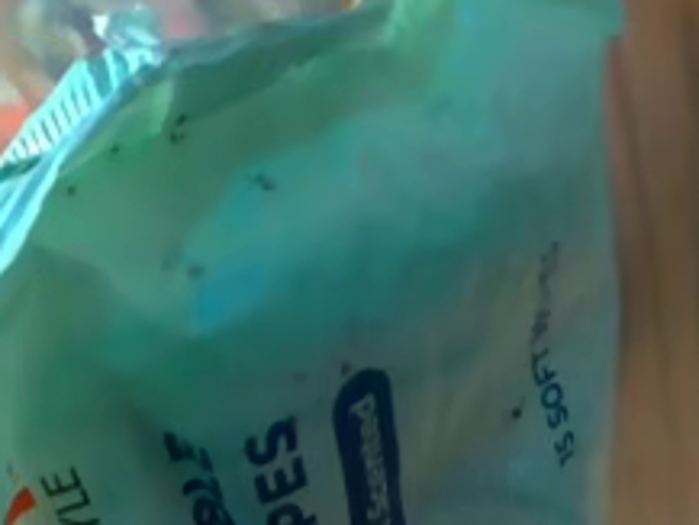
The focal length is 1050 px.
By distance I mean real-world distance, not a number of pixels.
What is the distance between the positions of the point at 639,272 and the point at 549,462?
0.260m

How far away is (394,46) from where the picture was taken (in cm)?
9.4

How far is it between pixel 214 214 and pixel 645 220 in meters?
0.305

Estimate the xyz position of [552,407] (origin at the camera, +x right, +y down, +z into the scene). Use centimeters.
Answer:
(2.0, 1.5, 11.2)

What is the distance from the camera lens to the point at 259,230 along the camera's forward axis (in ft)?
0.271

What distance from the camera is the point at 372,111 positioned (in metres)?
0.090

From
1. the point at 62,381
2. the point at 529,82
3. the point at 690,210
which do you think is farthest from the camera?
the point at 690,210

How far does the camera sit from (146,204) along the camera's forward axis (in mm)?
79

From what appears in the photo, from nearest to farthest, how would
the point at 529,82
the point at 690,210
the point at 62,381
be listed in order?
the point at 62,381 → the point at 529,82 → the point at 690,210

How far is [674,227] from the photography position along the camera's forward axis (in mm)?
355

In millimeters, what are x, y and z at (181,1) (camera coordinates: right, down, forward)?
(-146, -226, 892)

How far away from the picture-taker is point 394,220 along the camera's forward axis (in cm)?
9.0

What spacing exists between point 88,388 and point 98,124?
2.0 centimetres

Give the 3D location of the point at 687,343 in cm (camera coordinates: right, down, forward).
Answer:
(9.7, 2.4, 33.2)

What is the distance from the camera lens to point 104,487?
0.077m

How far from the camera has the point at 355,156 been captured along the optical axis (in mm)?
88

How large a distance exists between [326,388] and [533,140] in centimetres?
3.2

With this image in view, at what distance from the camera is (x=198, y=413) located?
8.2 centimetres

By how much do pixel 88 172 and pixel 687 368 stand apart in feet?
0.915

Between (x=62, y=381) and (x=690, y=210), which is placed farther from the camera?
(x=690, y=210)

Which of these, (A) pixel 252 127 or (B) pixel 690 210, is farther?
(B) pixel 690 210
